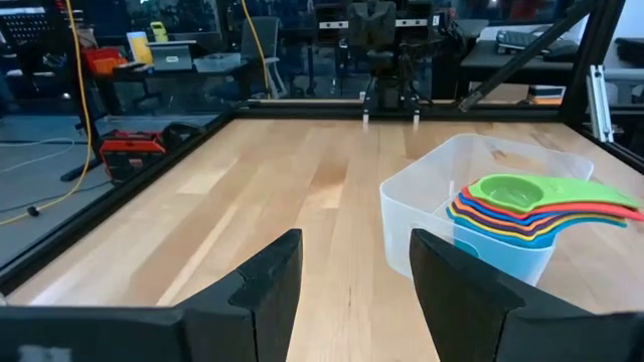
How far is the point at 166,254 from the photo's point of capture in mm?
346

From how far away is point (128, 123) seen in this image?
144.15 inches

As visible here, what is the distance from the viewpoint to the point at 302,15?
3277mm

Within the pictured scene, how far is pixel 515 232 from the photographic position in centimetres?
26.2

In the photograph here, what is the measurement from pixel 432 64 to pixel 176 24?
343.6cm

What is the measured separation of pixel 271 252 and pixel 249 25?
3032 millimetres

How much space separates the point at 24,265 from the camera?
319 mm

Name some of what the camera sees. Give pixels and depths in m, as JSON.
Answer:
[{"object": "cups", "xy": [508, 230], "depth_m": 0.264}, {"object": "basket", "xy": [418, 191], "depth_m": 0.357}]

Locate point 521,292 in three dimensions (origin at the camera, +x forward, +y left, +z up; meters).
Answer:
(0.065, -0.039, -0.021)

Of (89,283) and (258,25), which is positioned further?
(258,25)

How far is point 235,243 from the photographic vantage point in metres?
0.362

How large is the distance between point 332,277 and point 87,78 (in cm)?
255.8

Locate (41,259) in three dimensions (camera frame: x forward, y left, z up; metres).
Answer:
(0.333, 0.292, -0.078)

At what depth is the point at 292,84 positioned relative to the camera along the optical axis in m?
3.530

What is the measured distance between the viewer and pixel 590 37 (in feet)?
1.948

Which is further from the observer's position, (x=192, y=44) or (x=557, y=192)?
(x=192, y=44)

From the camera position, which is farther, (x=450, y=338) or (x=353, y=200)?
(x=353, y=200)

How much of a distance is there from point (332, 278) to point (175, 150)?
1.314 feet
